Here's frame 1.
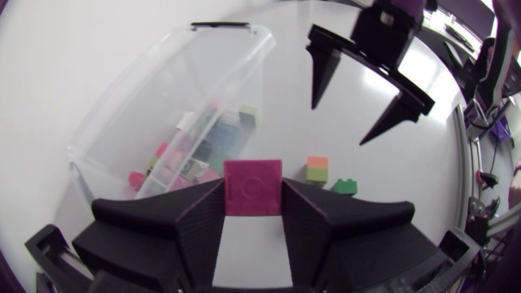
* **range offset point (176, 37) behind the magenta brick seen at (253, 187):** 172 mm
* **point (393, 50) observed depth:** 92 mm
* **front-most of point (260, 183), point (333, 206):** Point (333, 206)
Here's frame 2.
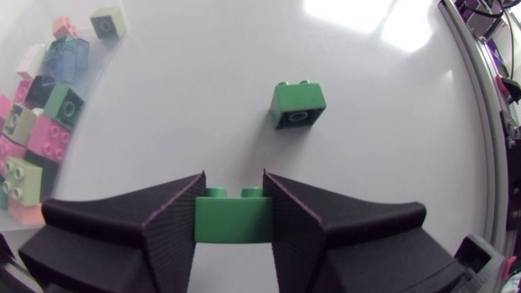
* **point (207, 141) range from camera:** 155 mm
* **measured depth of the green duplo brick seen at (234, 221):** 87 mm
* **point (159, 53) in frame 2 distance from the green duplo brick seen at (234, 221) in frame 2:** 168 mm
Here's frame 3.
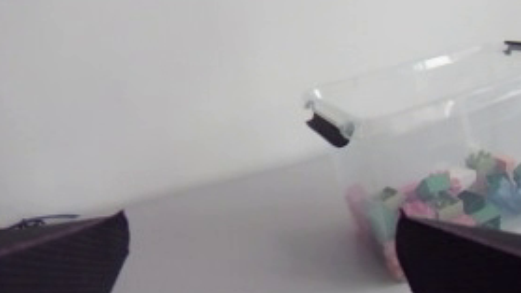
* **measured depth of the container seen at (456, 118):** 313 mm
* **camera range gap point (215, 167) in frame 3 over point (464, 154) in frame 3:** 434 mm
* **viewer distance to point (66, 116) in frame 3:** 726 mm
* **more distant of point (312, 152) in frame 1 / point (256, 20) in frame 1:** Point (256, 20) in frame 1
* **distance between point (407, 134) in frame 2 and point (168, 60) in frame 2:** 231 mm
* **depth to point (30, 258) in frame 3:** 63 mm
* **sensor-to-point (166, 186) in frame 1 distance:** 124 mm
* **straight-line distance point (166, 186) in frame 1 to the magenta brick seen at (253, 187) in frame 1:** 72 mm
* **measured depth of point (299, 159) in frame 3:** 792 mm
